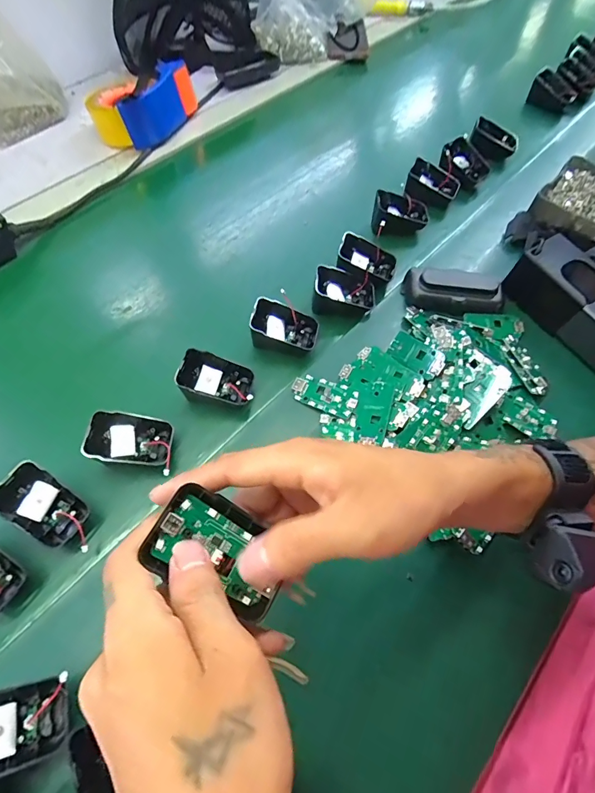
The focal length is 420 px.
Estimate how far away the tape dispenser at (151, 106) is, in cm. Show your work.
Edge pixels: (97, 132), (194, 89)
Real size ≈ 15.5 cm
Size in the image = √((194 - 97)² + (132 - 89)²) = 106 px
Distance = focal length × real size / size in the image = 420 × 15.5 / 106 = 61.4 cm
